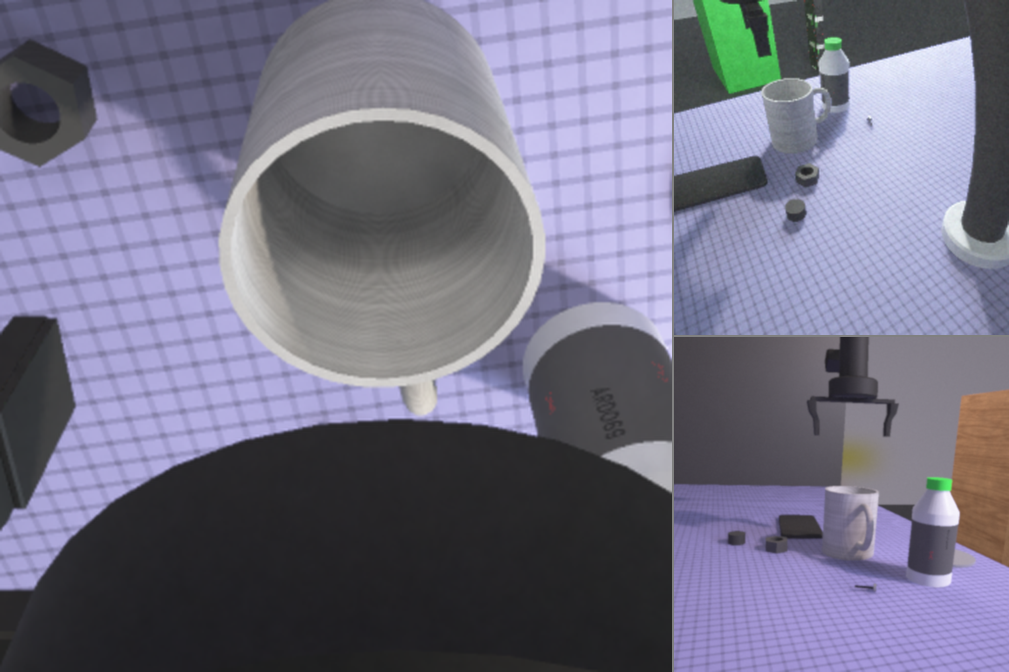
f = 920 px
Question: What's the camera's distance to the nut at (21, 127)?
Options: 0.302m | 0.147m | 0.618m
Answer: 0.302m

Question: Give the depth of the bottle at (625, 405) relative to the camera.
Options: 0.300m | 0.156m
Answer: 0.300m

Question: Distance, the bottle at (625, 405) to the mug at (380, 203)?
Options: 0.196m | 0.059m | 0.108m | 0.357m
Answer: 0.108m

Question: Determine whether the surface at (659, 480) or the surface at (187, 389) is closer to the camera.
Options: the surface at (187, 389) | the surface at (659, 480)
Answer: the surface at (659, 480)

Question: What is the true 3D distance from the surface at (659, 480) to the nut at (21, 127)?
Options: 0.066m | 0.428m | 0.123m | 0.229m
Answer: 0.229m

Question: How long would a straight line from the surface at (636, 198) to the surface at (187, 389) be?
Options: 0.190m | 0.381m
Answer: 0.190m

Question: distance the surface at (523, 401) and the surface at (527, 44)
Options: 0.152m | 0.032m | 0.069m
Answer: 0.152m

